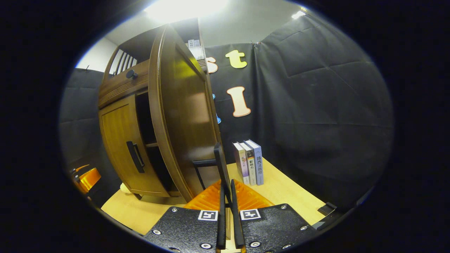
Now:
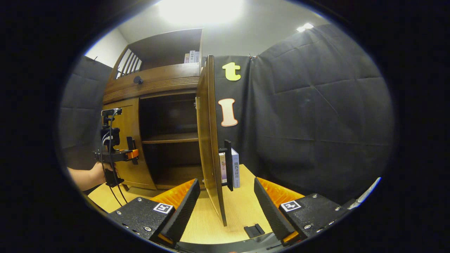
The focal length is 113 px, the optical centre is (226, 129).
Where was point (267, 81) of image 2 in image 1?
[276, 65]
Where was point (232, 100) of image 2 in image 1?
[242, 88]
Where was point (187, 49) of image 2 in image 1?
[186, 38]
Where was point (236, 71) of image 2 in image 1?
[241, 58]
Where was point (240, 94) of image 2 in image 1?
[250, 81]
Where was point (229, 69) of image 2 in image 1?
[233, 56]
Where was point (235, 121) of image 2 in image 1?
[248, 110]
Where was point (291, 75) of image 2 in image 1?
[302, 56]
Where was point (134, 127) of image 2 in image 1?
[133, 129]
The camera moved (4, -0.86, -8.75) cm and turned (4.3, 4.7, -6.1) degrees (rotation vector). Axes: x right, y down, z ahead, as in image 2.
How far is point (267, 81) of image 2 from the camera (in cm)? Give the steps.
In image 1: (276, 65)
Lens distortion: too large to triangulate
Depth ≈ 85.5 cm
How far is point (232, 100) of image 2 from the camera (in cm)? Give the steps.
In image 1: (242, 88)
Lens distortion: too large to triangulate
Depth ≈ 115.1 cm
